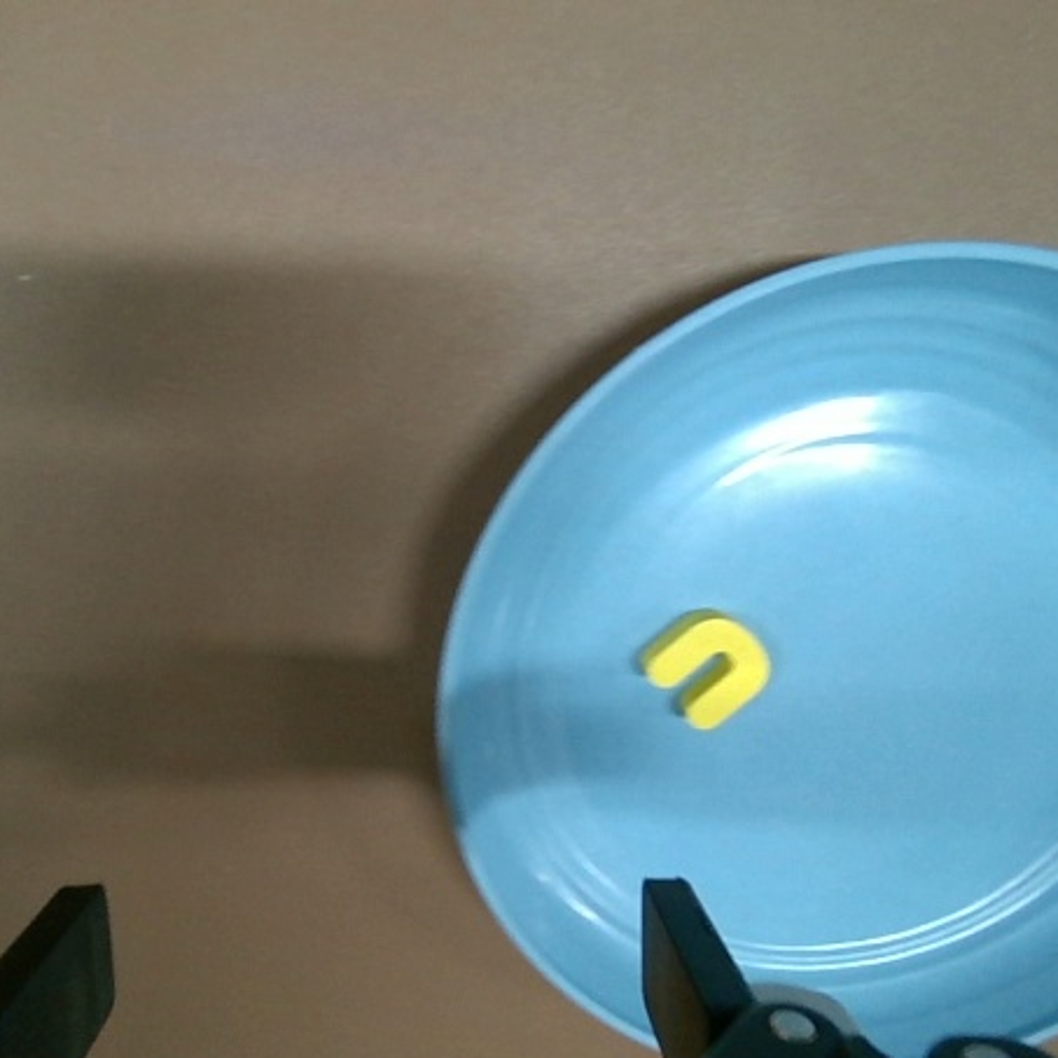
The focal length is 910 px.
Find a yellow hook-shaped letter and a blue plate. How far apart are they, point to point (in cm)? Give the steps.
Yellow hook-shaped letter: at (704, 641), depth ≈ 20.4 cm
Blue plate: at (895, 461), depth ≈ 20.0 cm
Gap across the image ≈ 5.8 cm
Depth gap = 20.4 - 20.0 = 0.4 cm
Straight-line distance = √(gap across the image² + depth gap²) = √(5.8² + 0.4²) = 5.8 cm
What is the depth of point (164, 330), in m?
0.197
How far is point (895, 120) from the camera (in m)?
0.186
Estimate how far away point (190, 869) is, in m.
0.232
